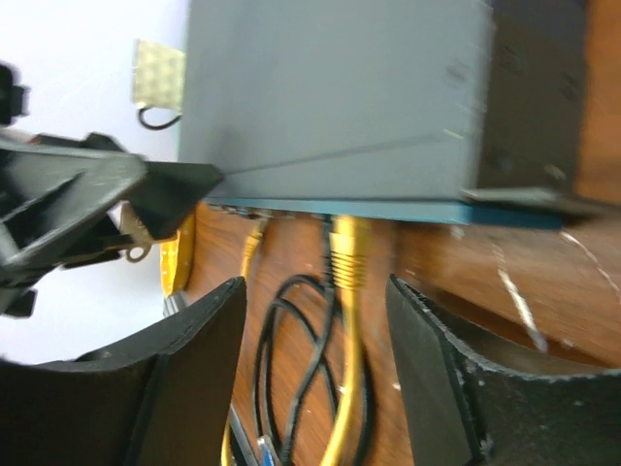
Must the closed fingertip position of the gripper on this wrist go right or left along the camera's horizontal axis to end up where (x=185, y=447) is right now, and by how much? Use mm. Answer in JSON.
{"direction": "left", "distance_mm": 28}

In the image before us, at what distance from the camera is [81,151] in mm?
196

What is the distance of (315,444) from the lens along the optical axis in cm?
22.0

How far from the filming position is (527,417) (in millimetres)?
54

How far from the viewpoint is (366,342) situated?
18.5 centimetres

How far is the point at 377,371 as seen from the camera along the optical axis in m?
0.176

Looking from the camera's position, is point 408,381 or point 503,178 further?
point 408,381

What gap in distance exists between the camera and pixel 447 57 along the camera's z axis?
90mm

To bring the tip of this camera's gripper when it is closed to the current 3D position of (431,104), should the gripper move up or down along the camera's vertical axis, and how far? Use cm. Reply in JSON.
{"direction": "up", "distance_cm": 5.1}

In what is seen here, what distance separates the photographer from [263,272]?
0.310m

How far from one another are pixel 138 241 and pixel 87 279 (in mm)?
485

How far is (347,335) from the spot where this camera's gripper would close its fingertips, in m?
0.026

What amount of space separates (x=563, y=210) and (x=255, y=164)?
152 mm

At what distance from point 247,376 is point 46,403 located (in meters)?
0.300

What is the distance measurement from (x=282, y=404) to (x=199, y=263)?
30.8 cm

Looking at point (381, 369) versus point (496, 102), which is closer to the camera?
point (496, 102)

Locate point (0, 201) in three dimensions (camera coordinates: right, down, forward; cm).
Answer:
(-17.0, -2.0, 20.2)

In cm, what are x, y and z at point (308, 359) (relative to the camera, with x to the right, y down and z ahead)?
(-0.6, 7.4, 23.4)

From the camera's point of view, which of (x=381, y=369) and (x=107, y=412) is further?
(x=381, y=369)

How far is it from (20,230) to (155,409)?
18.6 centimetres

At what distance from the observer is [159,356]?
0.240ft

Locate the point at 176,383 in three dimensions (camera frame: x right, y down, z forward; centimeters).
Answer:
(-2.9, 3.0, 7.8)

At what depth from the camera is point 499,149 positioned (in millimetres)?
87

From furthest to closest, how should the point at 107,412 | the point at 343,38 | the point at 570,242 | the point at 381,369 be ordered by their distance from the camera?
the point at 381,369, the point at 343,38, the point at 570,242, the point at 107,412

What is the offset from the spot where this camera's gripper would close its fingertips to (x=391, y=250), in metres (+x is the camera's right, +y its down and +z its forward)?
(0.034, -0.013, 0.022)

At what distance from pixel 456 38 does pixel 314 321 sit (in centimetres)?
17.5

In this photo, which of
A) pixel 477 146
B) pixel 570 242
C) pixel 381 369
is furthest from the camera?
pixel 381 369
